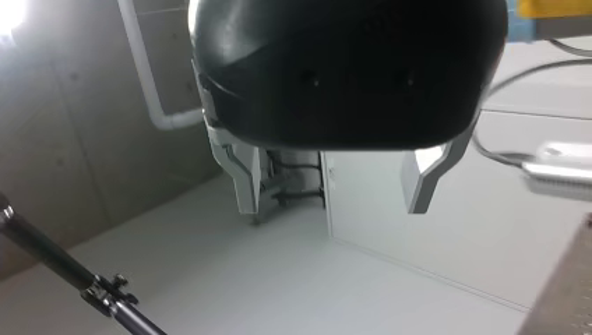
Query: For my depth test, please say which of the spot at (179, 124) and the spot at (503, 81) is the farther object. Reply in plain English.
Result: The spot at (179, 124) is deeper.
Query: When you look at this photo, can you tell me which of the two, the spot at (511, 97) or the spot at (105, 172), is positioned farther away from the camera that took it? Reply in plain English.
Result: My answer is the spot at (105, 172).
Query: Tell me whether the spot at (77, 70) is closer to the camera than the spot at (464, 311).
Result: nope
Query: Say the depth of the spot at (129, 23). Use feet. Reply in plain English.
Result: About 5.2 feet.
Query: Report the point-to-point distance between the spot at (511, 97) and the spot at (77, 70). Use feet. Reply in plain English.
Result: My estimate is 6.3 feet.
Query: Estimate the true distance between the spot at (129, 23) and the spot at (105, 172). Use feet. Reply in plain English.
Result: I get 3.2 feet.
